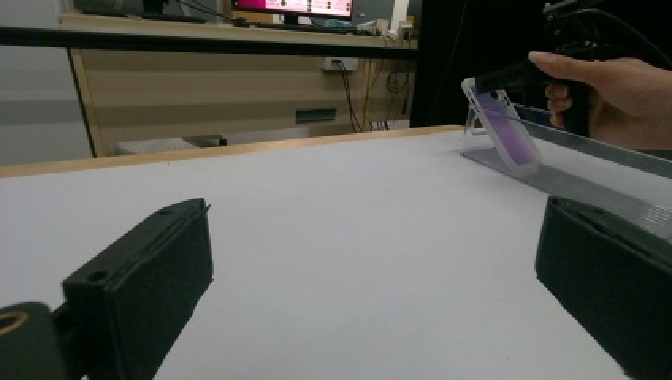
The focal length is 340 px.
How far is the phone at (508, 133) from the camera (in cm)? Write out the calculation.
Physical size: about 12.6 cm
Opposite edges: (484, 93), (531, 172)
Apparent size = sqrt((531 - 484)^2 + (172 - 93)^2) = 92 px
Distance from the camera = focal length * physical size / apparent size = 340 * 12.6 / 92 = 46.6 cm
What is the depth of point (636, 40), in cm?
38.0
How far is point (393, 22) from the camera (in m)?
1.922
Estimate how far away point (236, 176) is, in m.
0.375
